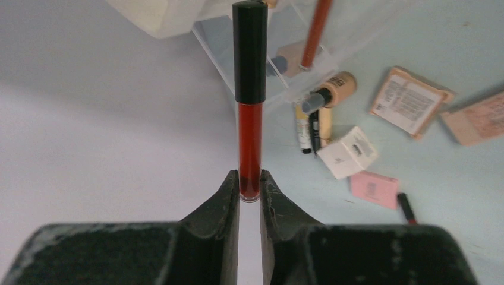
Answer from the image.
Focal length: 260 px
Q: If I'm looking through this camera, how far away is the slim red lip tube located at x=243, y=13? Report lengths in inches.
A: Maybe 3.6 inches.
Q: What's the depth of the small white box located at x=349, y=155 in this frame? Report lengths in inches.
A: 14.3 inches from the camera.
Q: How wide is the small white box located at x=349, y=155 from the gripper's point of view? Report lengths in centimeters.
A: Approximately 7.1 centimeters.
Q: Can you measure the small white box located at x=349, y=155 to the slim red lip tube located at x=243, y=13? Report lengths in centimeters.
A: About 31.3 centimeters.
